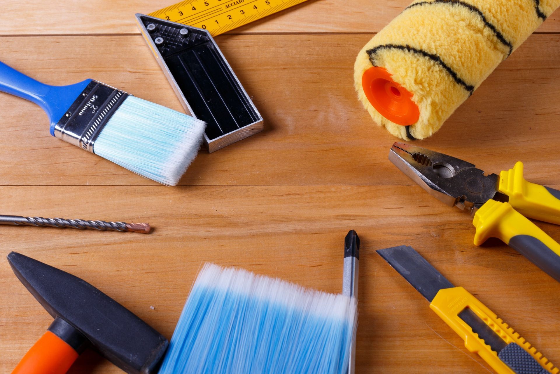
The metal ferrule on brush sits 46 centimeters from the camera.
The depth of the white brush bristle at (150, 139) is 45 centimeters.
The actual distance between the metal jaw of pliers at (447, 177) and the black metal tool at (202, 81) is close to 18 centimeters.
